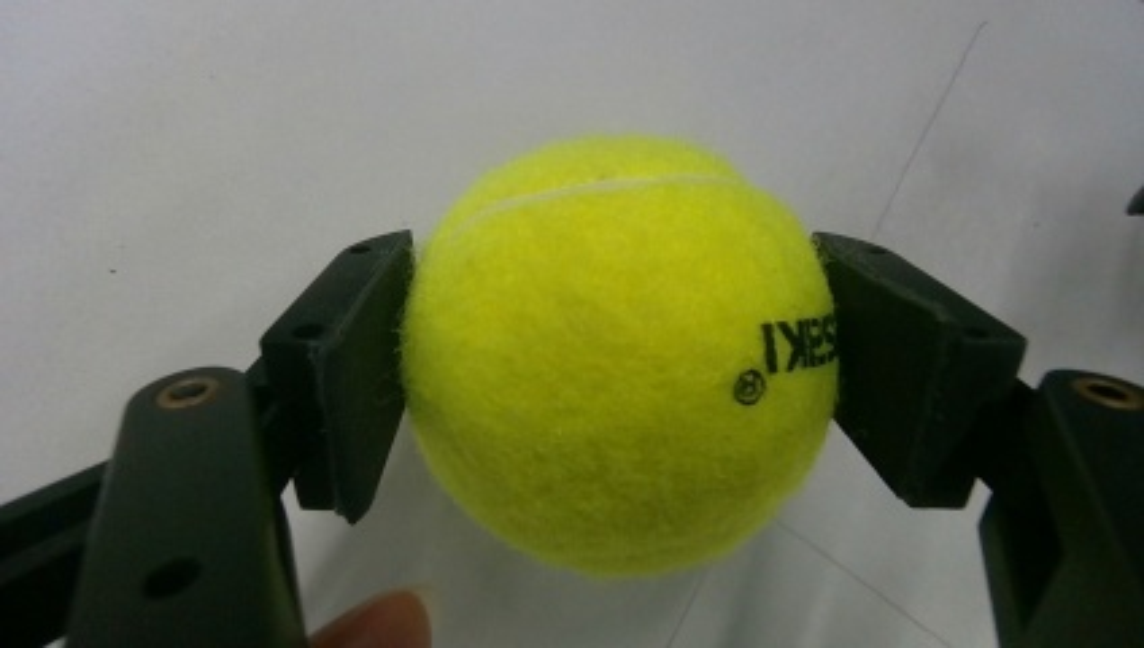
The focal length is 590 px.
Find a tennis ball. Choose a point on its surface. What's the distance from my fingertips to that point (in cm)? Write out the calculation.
Where the fingertips would meet: pixel (597, 298), depth ~ 10.8 cm
Tennis ball: pixel (621, 365), depth ~ 7.2 cm
Forward = object depth - fingertip depth = 7.2 - 10.8 = -3.6 cm
Right of the fingertips ~ 0.1 cm
Down from the fingertips ~ 1.0 cm
Distance = sqrt(forward**2 + right**2 + down**2) = sqrt((-3.6)**2 + 0.1**2 + 1.0**2) = 3.7 cm
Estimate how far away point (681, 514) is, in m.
0.08
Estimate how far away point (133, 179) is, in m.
0.12
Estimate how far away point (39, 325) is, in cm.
11.2
